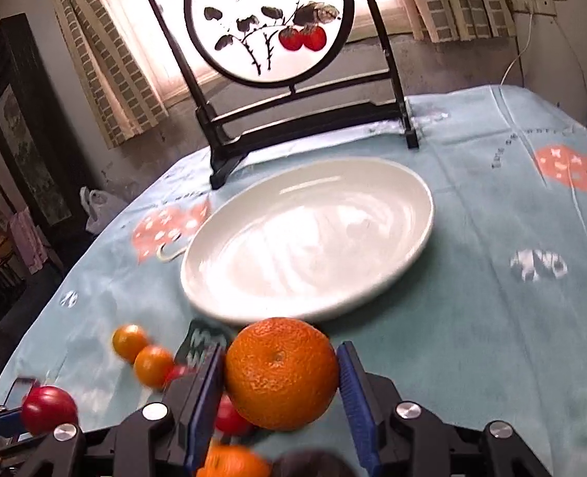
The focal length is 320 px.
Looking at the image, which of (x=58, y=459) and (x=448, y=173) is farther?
(x=448, y=173)

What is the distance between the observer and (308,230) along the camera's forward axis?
34.3 cm

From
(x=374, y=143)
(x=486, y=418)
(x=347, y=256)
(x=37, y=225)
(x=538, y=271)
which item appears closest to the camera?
(x=486, y=418)

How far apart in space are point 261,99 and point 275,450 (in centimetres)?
117.7

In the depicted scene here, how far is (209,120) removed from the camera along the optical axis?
1.818 feet

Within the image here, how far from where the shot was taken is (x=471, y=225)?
0.260 metres

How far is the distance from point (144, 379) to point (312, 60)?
48.5cm

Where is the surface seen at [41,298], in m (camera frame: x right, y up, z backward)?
(-1.486, -0.314, -1.426)

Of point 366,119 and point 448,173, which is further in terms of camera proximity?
point 366,119

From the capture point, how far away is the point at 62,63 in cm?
111.3

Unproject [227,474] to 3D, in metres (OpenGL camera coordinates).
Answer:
(-0.034, -0.120, -0.128)

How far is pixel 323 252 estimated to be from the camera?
1.000 feet

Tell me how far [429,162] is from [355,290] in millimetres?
262

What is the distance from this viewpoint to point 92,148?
1.411 m

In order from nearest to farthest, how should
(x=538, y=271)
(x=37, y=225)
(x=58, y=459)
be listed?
1. (x=58, y=459)
2. (x=538, y=271)
3. (x=37, y=225)

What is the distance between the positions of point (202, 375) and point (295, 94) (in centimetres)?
50.3

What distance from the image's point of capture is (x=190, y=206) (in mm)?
513

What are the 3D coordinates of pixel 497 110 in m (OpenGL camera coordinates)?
(0.352, 0.229, -0.438)

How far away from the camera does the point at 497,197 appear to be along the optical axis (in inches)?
10.73

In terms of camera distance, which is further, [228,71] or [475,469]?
[228,71]

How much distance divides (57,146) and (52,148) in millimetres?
37

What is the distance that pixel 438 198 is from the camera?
315mm

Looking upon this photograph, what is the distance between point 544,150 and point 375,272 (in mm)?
292
